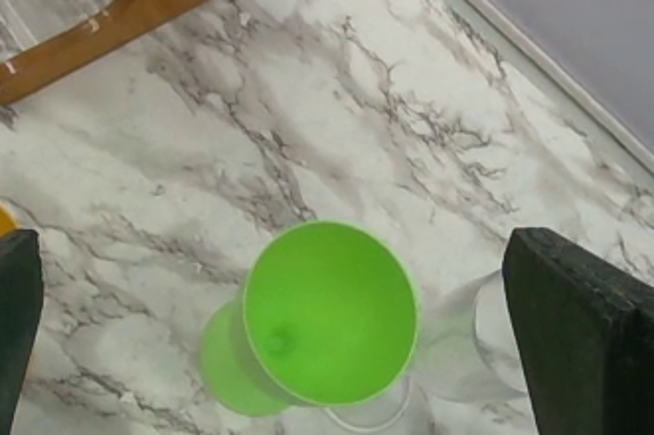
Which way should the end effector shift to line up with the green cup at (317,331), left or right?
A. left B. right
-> B
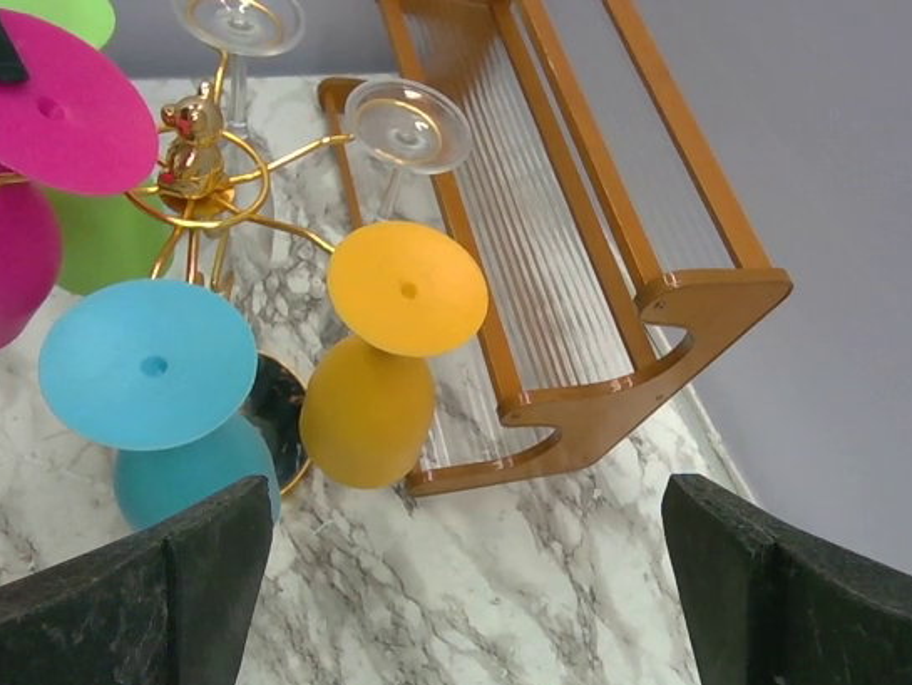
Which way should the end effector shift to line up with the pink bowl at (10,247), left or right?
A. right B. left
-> B
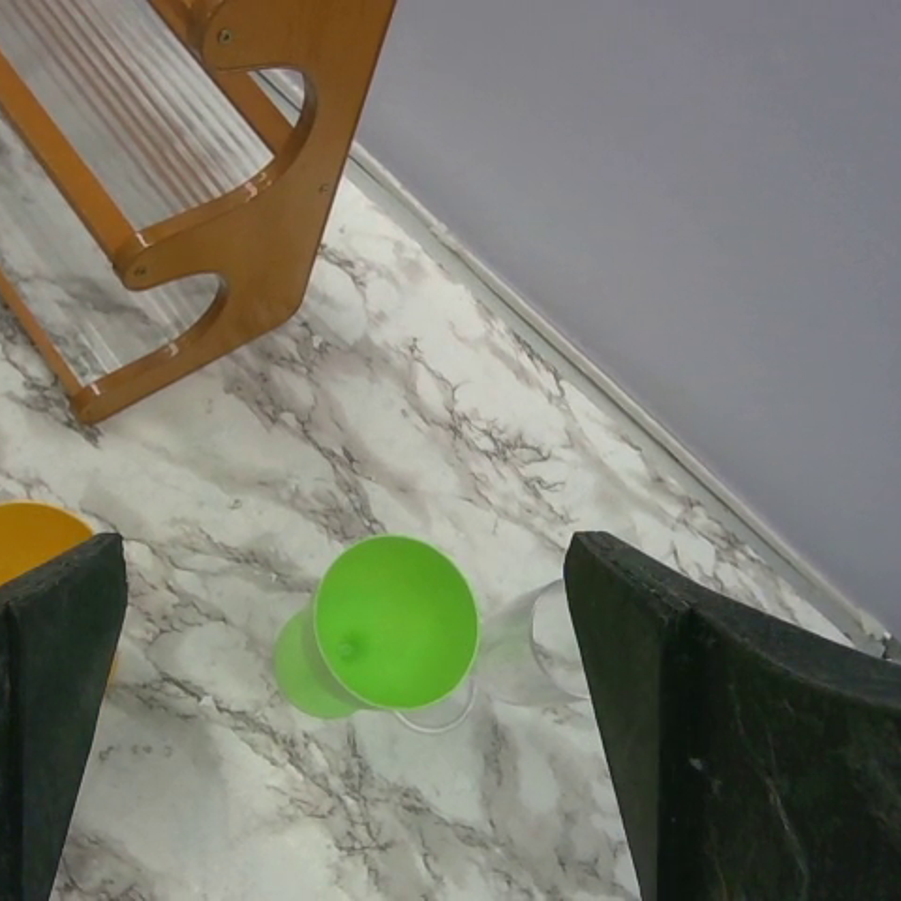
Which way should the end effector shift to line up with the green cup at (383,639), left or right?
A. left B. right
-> B
